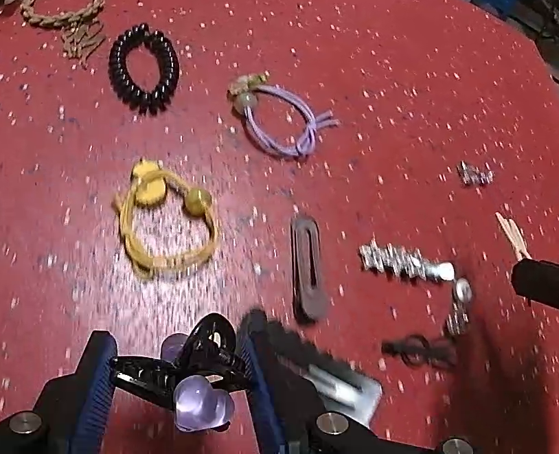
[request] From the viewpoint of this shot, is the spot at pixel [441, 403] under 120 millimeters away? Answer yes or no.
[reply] No.
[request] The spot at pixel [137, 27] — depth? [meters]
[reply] About 0.233 meters.
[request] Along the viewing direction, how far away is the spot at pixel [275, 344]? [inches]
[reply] About 7.6 inches.
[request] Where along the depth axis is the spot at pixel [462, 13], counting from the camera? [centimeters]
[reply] About 40.6 centimeters.
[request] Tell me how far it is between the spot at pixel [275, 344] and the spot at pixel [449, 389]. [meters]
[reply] About 0.117 meters.
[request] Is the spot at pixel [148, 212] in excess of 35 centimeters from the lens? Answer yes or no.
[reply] No.
